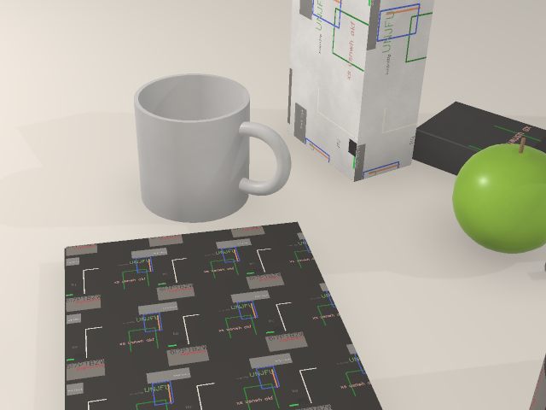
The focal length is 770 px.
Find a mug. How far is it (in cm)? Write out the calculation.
Position in the image: (202, 151)
Endpoints: (138, 152), (283, 140)
Size in the image = √((283 - 138)² + (152 - 140)²) = 145 px
Real size ≈ 10.1 cm
Distance from the camera = focal length × real size / size in the image = 770 × 10.1 / 145 = 53.6 cm
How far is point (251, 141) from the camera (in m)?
0.640
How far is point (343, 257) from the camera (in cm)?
50.7
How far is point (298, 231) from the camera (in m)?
0.508
